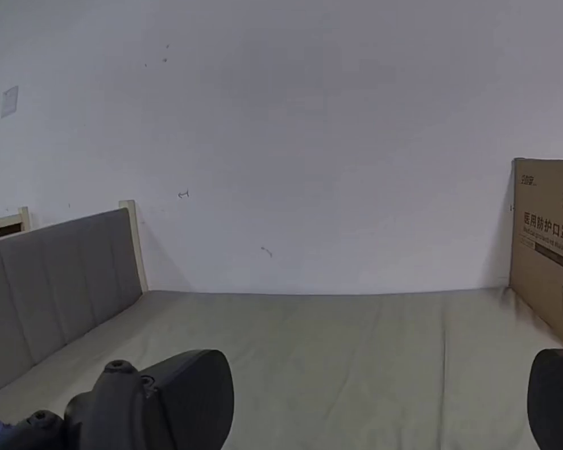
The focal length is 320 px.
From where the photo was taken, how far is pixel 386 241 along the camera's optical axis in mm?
1095

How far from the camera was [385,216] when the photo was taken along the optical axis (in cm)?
108.0

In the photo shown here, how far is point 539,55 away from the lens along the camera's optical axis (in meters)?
0.797

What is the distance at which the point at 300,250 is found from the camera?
3.879 feet

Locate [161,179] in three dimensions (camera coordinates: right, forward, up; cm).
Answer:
(-49.6, 128.2, 17.4)

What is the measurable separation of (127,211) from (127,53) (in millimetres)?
677

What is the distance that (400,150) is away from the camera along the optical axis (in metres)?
1.024

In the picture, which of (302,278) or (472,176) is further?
(302,278)

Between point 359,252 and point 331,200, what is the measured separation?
0.697ft

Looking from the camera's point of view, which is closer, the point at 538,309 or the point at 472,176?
the point at 538,309

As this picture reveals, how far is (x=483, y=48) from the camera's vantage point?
0.862 metres

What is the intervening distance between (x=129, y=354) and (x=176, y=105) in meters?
0.895

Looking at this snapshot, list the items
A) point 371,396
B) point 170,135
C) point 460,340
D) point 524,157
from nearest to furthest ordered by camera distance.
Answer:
point 371,396
point 460,340
point 524,157
point 170,135

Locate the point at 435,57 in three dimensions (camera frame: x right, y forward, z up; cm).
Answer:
(50.1, 92.2, 58.9)

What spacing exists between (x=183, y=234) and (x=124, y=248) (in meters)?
0.258

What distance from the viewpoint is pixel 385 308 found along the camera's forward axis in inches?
39.34

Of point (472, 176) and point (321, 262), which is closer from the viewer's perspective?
point (472, 176)

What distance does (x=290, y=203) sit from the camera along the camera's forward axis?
1160 millimetres

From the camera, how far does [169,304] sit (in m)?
1.200

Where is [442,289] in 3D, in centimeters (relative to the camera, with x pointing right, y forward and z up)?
(58.4, 107.4, -24.8)

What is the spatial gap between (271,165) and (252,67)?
36.9 cm

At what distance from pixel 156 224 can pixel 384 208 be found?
0.924 metres

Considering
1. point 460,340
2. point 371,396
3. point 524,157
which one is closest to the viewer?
point 371,396
